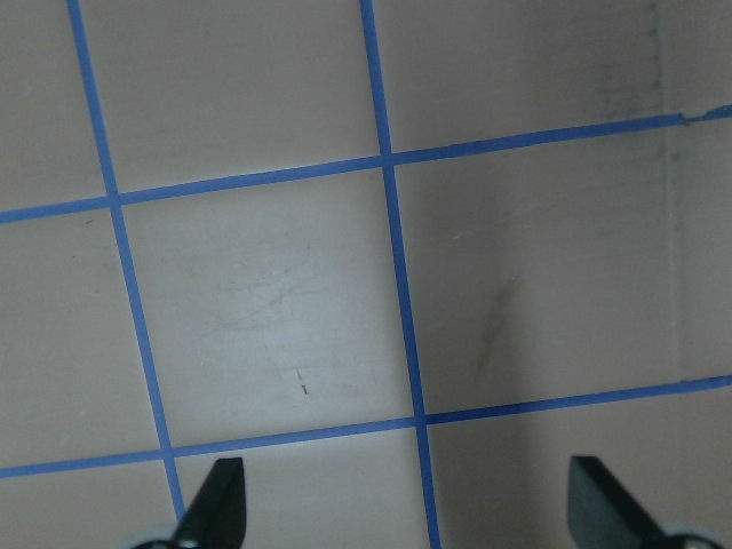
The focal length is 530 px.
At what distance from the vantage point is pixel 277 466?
0.506 metres

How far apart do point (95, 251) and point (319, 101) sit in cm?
24.0

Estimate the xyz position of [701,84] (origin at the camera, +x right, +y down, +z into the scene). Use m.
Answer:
(0.278, -0.160, 0.443)

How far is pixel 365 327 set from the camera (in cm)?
48.2

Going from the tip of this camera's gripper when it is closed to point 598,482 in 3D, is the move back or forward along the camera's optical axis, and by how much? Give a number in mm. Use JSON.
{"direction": "back", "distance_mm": 32}

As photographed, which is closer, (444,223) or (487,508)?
(444,223)

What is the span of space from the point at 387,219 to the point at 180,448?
0.964 feet

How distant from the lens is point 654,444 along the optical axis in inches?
19.66

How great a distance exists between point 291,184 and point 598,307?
29.5 centimetres

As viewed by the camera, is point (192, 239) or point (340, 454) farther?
point (340, 454)

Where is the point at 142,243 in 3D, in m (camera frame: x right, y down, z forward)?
(-0.203, -0.027, 0.471)

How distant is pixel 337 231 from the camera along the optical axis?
0.468 meters

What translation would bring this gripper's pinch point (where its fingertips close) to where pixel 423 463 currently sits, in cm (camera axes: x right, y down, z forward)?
(3.9, 12.3, 34.4)

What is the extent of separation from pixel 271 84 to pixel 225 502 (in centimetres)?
39.0

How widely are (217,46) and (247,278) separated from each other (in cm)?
19.8

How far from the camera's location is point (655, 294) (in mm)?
474

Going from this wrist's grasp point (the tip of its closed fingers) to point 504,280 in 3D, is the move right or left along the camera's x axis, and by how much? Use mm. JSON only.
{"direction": "right", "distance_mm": 108}

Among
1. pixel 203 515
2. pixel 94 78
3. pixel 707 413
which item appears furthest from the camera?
pixel 707 413

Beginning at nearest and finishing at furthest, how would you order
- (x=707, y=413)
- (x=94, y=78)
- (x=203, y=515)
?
1. (x=203, y=515)
2. (x=94, y=78)
3. (x=707, y=413)

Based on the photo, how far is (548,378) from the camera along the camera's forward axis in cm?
48.8

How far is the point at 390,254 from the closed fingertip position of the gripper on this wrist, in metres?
0.319

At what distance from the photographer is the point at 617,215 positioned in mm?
462

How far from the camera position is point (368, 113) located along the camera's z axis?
45.0cm

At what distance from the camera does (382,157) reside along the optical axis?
456 mm

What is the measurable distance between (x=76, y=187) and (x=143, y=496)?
0.300 meters

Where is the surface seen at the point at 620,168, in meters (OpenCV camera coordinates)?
(0.215, -0.091, 0.455)
